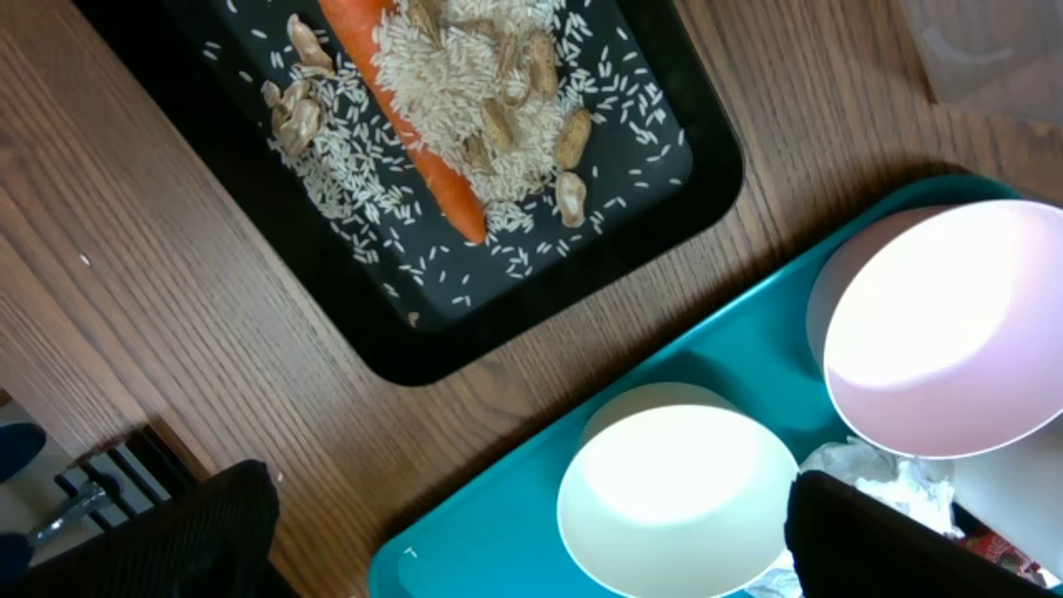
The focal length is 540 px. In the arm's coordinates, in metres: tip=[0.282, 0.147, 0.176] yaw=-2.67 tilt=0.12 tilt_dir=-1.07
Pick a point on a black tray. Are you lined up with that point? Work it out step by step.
Black tray: pixel (156, 32)
Going straight down, the gripper lands at: (533, 247)
Offset right in the image ≈ -0.163 m
Offset up in the image ≈ 0.094 m
Image right, in the arm's axes = (cos(yaw), sin(yaw)) = (cos(-2.67), sin(-2.67)) = (-0.891, -0.454)
Image up, in the arm's axes = (-sin(yaw), cos(yaw)) = (0.454, -0.891)
Move = offset right × image right + offset up × image up = -0.163 × (-0.891, -0.454) + 0.094 × (0.454, -0.891) = (0.188, -0.010) m
New position = tip + move = (0.282, 0.147) + (0.188, -0.010) = (0.470, 0.137) m
Distance to move = √(0.188² + (-0.010)²) = 0.188 m
Lined up (within 0.02 m)? 0.188 ≥ 0.02, so no
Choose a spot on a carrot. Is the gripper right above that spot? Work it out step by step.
Carrot: pixel (449, 188)
Going straight down, the gripper lands at: (533, 247)
Offset right in the image ≈ -0.038 m
Offset up in the image ≈ 0.031 m
Image right, in the arm's axes = (cos(yaw), sin(yaw)) = (cos(-2.67), sin(-2.67)) = (-0.891, -0.454)
Image up, in the arm's axes = (-sin(yaw), cos(yaw)) = (0.454, -0.891)
Move = offset right × image right + offset up × image up = -0.038 × (-0.891, -0.454) + 0.031 × (0.454, -0.891) = (0.048, -0.010) m
New position = tip + move = (0.282, 0.147) + (0.048, -0.010) = (0.330, 0.137) m
Distance to move = √(0.048² + (-0.010)²) = 0.049 m
Lined up (within 0.02 m)? 0.049 ≥ 0.02, so no
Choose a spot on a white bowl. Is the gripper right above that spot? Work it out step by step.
White bowl: pixel (673, 497)
Going straight down, the gripper lands at: (533, 247)
Offset right in the image ≈ 0.082 m
Offset up in the image ≈ -0.144 m
Image right, in the arm's axes = (cos(yaw), sin(yaw)) = (cos(-2.67), sin(-2.67)) = (-0.891, -0.454)
Image up, in the arm's axes = (-sin(yaw), cos(yaw)) = (0.454, -0.891)
Move = offset right × image right + offset up × image up = 0.082 × (-0.891, -0.454) + (-0.144) × (0.454, -0.891) = (-0.138, 0.091) m
New position = tip + move = (0.282, 0.147) + (-0.138, 0.091) = (0.144, 0.238) m
Distance to move = √((-0.138)² + 0.091²) = 0.165 m
Lined up (within 0.02 m)? 0.165 ≥ 0.02, so no
